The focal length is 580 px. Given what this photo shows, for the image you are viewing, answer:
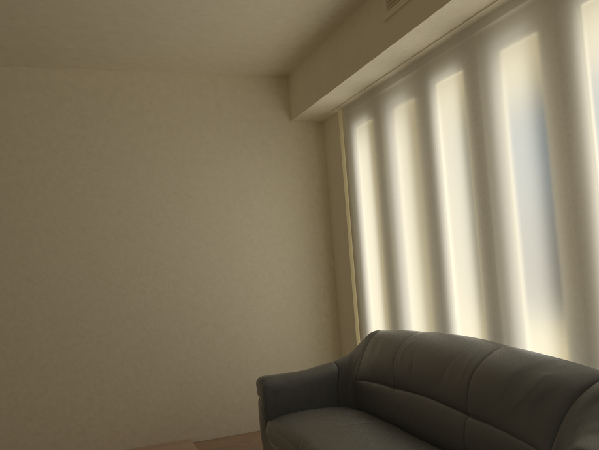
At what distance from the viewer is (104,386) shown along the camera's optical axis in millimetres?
4401

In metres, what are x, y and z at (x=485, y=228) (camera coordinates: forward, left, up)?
(3.14, -1.00, -0.02)

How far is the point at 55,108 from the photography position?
4.44 metres

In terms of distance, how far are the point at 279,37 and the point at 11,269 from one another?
2.60 meters

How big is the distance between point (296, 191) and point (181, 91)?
1.28 meters

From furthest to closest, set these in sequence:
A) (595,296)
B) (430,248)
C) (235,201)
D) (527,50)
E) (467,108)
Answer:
(235,201), (430,248), (467,108), (527,50), (595,296)

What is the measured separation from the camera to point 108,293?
4465 millimetres

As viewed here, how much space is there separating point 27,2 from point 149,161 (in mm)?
1557

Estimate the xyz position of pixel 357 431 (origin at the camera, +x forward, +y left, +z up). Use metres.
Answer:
(3.03, -0.30, -1.08)

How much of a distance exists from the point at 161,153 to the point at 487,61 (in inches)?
106

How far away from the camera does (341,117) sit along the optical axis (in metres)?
4.89

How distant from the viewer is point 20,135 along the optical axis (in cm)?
434

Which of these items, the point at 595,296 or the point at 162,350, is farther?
the point at 162,350

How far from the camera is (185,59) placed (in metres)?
4.49

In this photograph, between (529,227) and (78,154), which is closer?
(529,227)

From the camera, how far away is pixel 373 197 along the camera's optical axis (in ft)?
14.2

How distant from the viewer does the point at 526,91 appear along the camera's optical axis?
2810 mm

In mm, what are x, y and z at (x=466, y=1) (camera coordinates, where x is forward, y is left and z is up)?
(2898, -829, 1106)

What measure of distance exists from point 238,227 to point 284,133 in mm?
930

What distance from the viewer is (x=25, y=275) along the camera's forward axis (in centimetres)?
427

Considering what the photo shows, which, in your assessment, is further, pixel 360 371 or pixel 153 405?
pixel 153 405

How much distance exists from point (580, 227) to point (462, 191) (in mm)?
845

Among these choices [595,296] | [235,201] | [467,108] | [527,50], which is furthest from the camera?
[235,201]
